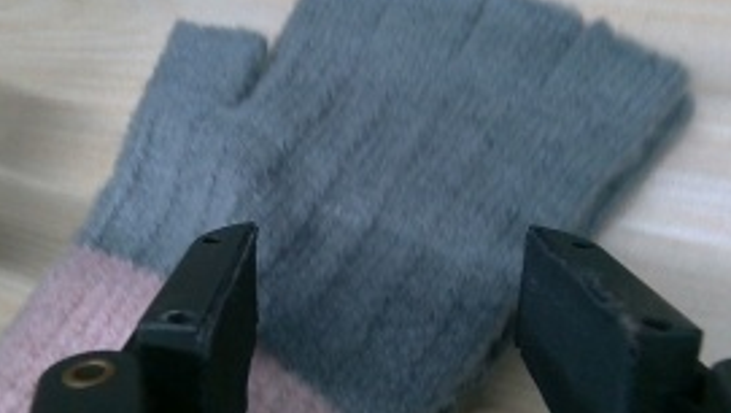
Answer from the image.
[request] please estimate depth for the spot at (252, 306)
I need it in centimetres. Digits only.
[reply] 9.5
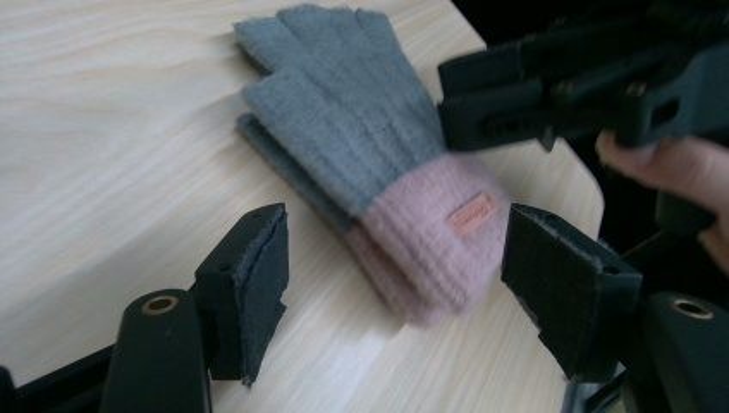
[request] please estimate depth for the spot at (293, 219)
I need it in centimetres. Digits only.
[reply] 15.4
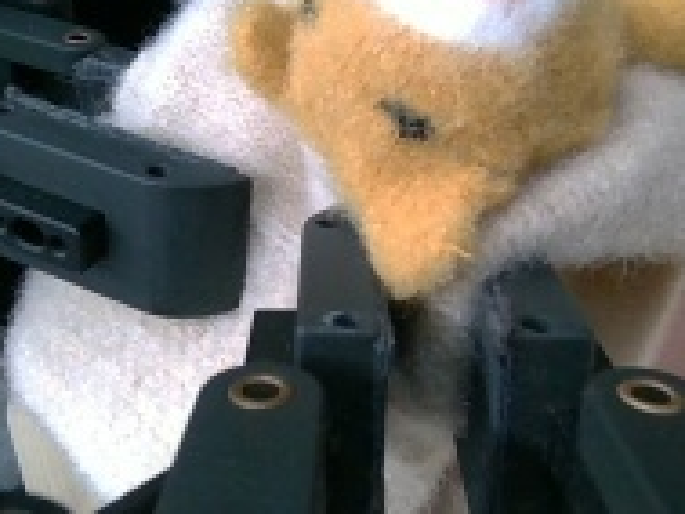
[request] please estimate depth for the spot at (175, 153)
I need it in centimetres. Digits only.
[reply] 11.7
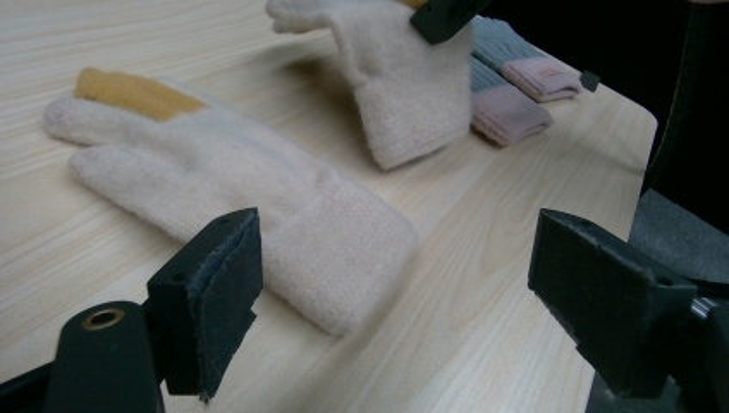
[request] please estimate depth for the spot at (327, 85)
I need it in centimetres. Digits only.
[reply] 28.1
